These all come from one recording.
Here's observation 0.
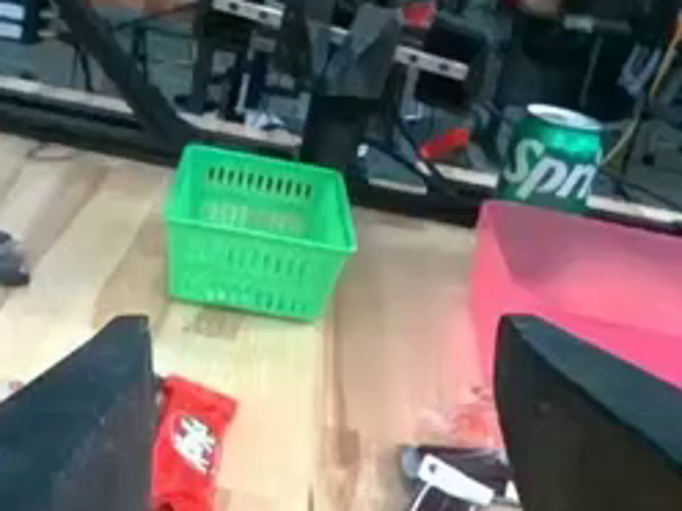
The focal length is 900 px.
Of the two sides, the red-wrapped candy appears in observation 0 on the left.
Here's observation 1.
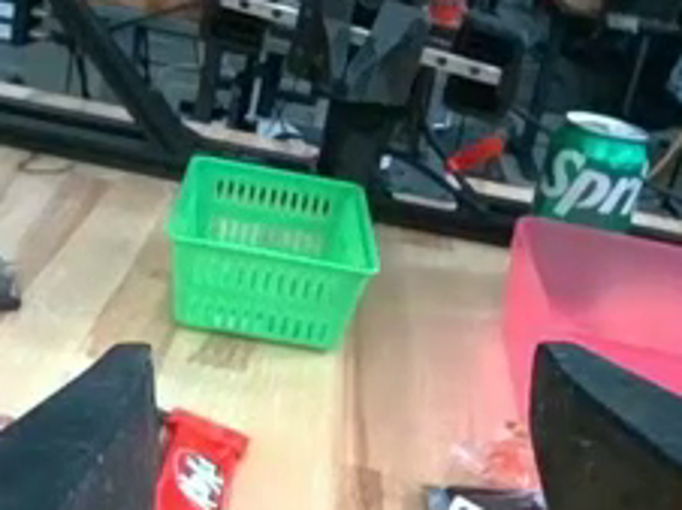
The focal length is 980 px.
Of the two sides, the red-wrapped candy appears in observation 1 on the left.
